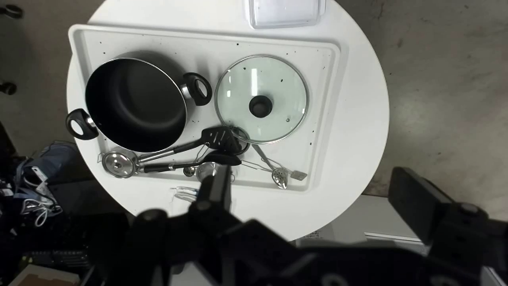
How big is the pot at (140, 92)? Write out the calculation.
Actual size ~ 26.0 cm
Edges: (119, 145), (164, 57)
Size in the image = sqrt((164 - 119)**2 + (145 - 57)**2) = 99 px
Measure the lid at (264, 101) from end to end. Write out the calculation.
Actual size ~ 24.0 cm
Edges: (228, 68), (295, 129)
Size in the image = sqrt((295 - 228)**2 + (129 - 68)**2) = 91 px
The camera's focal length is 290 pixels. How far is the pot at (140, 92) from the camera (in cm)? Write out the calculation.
Distance = focal length * actual size / size in the image = 290 * 26.0 / 99 = 76.2 cm
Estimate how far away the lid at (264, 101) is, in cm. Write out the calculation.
Distance = focal length * actual size / size in the image = 290 * 24.0 / 91 = 76.5 cm
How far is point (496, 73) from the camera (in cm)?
140.9
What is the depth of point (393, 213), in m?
1.577
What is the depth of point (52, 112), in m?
1.612
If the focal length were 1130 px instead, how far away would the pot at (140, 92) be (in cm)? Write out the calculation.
Distance = focal length * actual size / size in the image = 1130 * 26.0 / 99 = 296.8 cm
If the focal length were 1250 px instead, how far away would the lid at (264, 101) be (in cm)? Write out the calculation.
Distance = focal length * actual size / size in the image = 1250 * 24.0 / 91 = 329.7 cm
